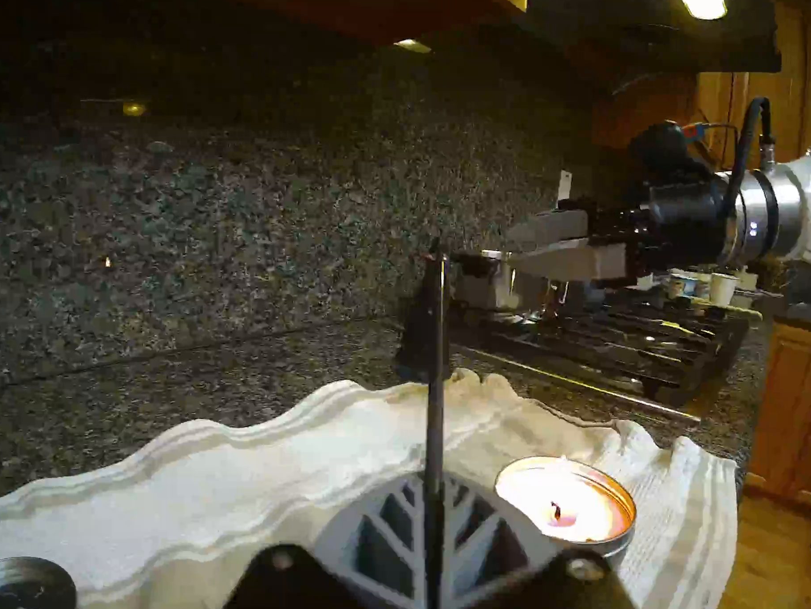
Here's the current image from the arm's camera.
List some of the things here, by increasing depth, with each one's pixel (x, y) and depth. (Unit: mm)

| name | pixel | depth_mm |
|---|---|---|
| lit candle in tin | [567, 500] | 246 |
| black gas stove | [651, 346] | 672 |
| white cup | [723, 286] | 1256 |

